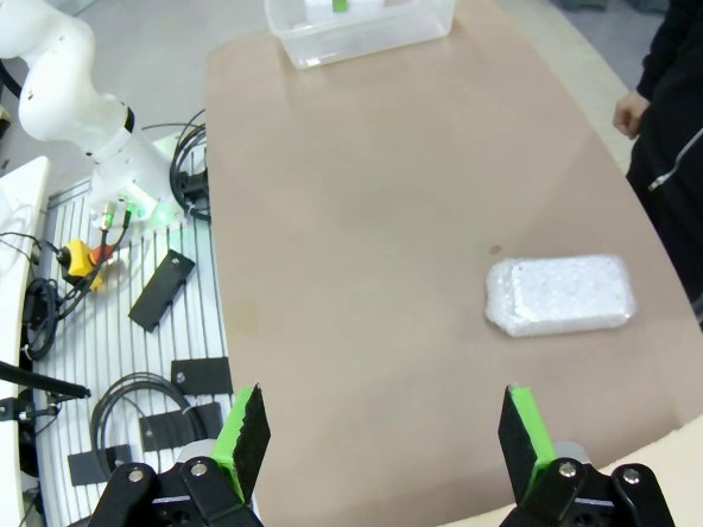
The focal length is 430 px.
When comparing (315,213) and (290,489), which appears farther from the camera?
(315,213)

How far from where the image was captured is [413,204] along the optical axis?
0.564m

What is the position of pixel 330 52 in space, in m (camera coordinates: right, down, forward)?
(-0.037, -0.361, 0.680)

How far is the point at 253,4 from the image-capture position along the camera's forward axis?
2.410m

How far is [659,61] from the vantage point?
0.541 metres

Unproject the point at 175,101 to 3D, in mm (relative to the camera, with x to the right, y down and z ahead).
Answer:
(-954, -878, 2088)

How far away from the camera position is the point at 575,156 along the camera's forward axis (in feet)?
1.838

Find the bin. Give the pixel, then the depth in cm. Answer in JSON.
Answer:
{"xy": [372, 32], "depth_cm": 64.6}

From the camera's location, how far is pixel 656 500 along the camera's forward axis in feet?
0.218

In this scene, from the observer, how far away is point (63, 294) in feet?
2.472

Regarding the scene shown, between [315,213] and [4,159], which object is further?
[4,159]

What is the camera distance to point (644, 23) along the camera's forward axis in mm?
1890

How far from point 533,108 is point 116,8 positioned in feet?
12.375

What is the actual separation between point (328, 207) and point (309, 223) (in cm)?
3.5

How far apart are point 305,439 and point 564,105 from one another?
2.028 feet

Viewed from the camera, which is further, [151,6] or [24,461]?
[151,6]

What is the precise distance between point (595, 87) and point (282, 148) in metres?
1.808

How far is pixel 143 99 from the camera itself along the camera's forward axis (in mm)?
2160
